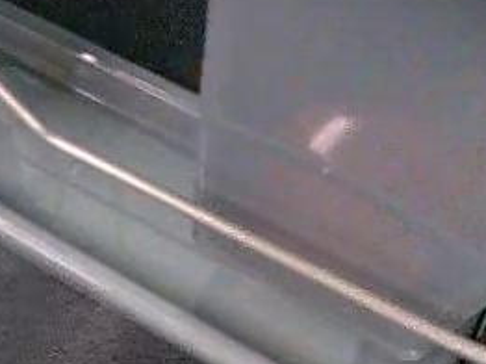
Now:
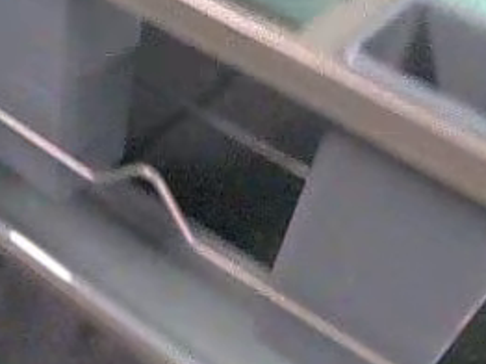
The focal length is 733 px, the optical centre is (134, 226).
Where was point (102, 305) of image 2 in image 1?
out of view
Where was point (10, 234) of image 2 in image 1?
out of view
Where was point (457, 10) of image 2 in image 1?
out of view
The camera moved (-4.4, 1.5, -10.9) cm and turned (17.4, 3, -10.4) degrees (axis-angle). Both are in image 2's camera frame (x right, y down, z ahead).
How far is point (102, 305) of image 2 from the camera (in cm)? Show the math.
Match in image 1: out of view, so can't triangulate
Estimated depth ≈ 30.1 cm
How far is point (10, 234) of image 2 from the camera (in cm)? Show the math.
Match in image 1: out of view, so can't triangulate
Estimated depth ≈ 32.0 cm
